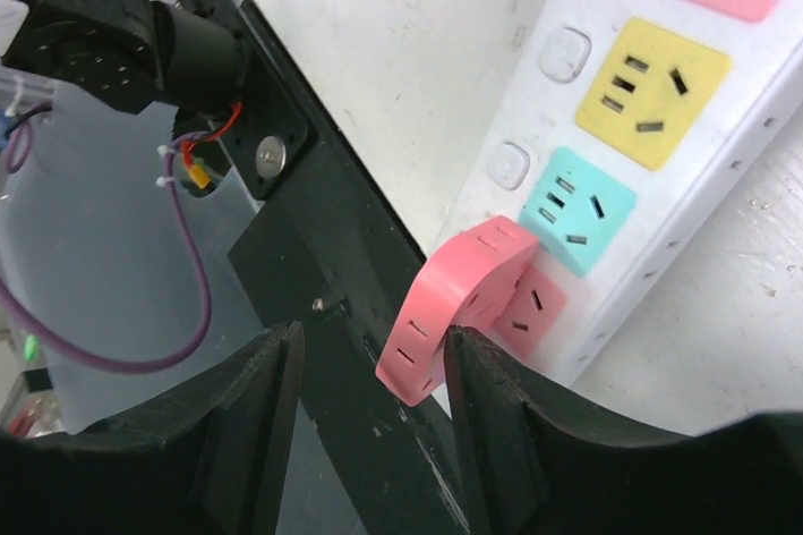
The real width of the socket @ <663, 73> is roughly 33 mm.
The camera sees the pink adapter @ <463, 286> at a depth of 150 mm.
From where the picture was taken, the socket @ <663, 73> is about 144 mm away.
